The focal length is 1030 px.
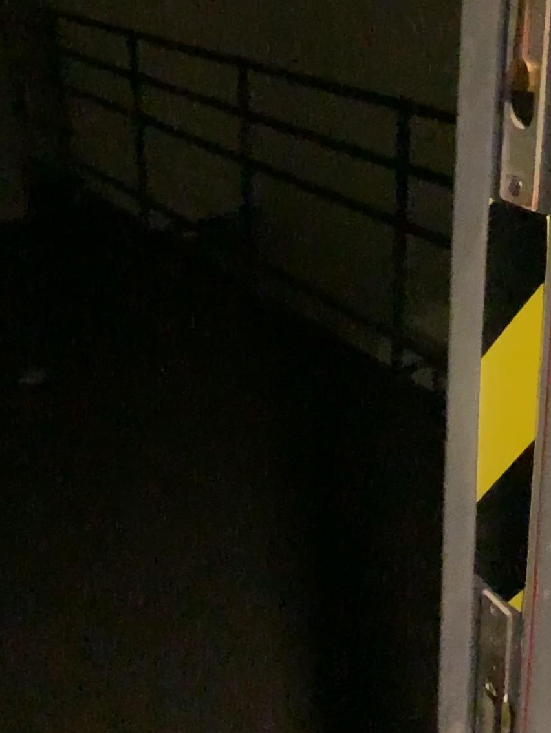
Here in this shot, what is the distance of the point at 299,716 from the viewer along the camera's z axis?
2.02 m

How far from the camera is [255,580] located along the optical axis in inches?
94.1

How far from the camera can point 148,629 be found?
2254mm

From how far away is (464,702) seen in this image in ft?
2.13

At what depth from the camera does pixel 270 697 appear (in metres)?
2.07
